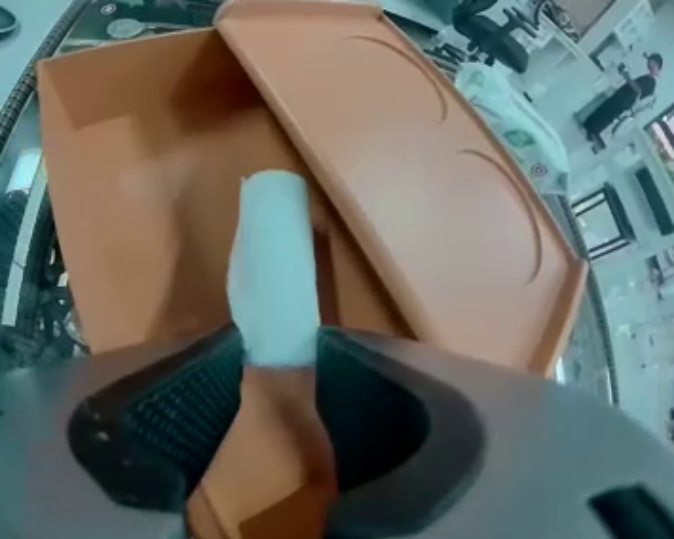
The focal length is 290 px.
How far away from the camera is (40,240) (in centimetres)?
10.9

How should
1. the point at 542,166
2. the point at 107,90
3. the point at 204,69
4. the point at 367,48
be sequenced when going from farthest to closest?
the point at 542,166, the point at 367,48, the point at 204,69, the point at 107,90

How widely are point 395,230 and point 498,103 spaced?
0.874ft

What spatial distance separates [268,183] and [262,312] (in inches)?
2.06

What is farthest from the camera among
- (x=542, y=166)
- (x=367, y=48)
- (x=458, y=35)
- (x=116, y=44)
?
(x=458, y=35)

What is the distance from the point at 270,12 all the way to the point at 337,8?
5.5cm

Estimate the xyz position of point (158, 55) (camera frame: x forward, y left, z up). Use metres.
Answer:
(0.102, 0.093, 0.110)

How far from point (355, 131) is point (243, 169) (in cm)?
7.3

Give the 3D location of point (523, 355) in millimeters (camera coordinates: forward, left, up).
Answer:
(139, -92, -46)

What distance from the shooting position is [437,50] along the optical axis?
1.85 metres

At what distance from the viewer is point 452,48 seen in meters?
1.93

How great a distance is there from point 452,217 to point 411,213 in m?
0.03

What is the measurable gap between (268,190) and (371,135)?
0.06 meters

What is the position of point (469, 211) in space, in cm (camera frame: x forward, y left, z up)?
(14.8, -7.1, 2.8)

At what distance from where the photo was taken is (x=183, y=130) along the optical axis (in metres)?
0.14

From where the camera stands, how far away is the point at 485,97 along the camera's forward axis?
0.883 feet

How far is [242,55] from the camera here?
0.11m

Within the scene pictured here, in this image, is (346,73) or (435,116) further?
(435,116)

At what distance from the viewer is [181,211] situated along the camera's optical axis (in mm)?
137

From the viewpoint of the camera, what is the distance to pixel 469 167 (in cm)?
15.9

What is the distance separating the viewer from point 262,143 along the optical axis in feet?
0.55

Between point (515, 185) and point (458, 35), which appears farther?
point (458, 35)

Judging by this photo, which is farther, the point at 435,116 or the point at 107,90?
the point at 435,116
